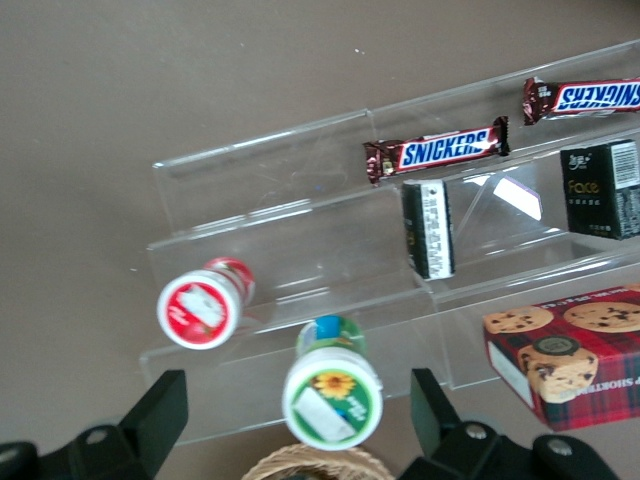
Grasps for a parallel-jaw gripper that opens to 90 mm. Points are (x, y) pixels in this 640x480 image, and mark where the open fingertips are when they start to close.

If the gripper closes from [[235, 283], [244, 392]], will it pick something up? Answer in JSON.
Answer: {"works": false, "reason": "finger_hits_object"}

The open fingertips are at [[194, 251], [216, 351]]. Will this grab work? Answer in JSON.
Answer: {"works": true}

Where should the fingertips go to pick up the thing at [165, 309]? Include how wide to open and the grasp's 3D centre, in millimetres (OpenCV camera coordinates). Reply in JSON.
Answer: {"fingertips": [[174, 264], [245, 338]], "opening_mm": 79, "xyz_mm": [-88, 47, 297]}

